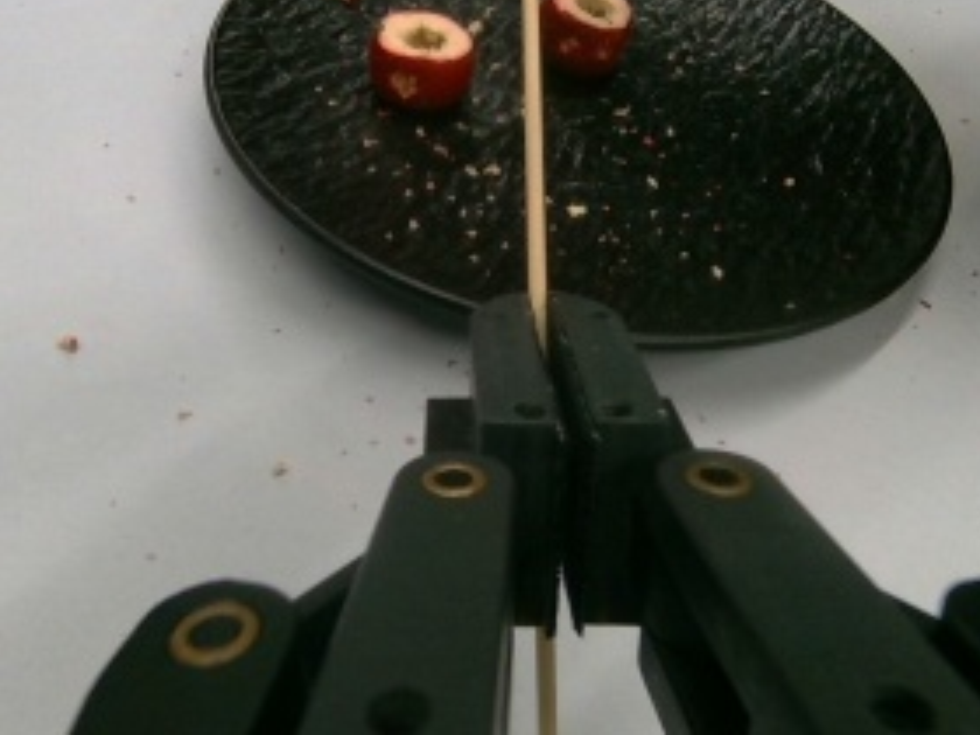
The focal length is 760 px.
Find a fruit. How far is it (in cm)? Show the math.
Position in the image: (418, 43)
Endpoints: (369, 61), (474, 61)
Size in pixels = 474 - 369 = 105 px
Physical size: about 2.9 cm
Depth = focal length * physical size / size in pixels = 760 * 2.9 / 105 = 21.0 cm
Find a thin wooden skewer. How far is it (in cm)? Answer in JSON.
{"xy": [537, 295], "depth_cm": 11.3}
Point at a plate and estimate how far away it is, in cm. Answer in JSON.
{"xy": [750, 173], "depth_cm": 21.3}
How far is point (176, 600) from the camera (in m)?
0.061
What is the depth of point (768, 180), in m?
0.211
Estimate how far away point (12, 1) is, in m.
0.249
